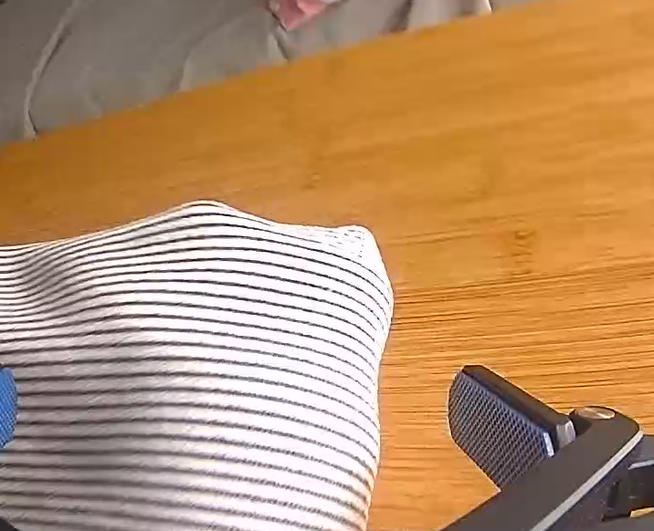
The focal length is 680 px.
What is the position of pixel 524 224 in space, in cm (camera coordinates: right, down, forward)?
(7.2, -1.4, 24.0)

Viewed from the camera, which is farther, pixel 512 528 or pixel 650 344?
pixel 650 344

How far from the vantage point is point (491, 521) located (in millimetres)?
69

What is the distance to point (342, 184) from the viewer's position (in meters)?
0.297

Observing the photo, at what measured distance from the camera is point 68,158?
43.9 cm

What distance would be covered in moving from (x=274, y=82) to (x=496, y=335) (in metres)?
0.230

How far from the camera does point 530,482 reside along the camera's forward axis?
0.079 meters

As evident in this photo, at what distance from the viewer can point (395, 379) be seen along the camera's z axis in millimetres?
220

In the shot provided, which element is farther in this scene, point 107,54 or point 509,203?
point 107,54

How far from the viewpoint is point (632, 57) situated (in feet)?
0.885

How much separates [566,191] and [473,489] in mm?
115

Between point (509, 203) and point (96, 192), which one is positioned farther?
point (96, 192)

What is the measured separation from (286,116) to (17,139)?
2.189 feet

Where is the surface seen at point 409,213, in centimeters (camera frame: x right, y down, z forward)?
(3.3, -2.0, 26.8)

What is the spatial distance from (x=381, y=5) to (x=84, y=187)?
0.340m

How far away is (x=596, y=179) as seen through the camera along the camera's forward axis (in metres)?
0.237

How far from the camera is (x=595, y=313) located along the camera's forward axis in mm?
204

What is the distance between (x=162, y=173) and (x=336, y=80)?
10.9 cm

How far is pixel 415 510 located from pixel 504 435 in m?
0.077

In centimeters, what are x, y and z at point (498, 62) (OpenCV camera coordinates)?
(8.3, -9.4, 30.8)

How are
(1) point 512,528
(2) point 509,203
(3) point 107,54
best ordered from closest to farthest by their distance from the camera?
(1) point 512,528
(2) point 509,203
(3) point 107,54

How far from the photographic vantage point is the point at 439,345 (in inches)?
8.75

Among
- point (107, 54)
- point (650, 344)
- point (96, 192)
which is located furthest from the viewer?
point (107, 54)
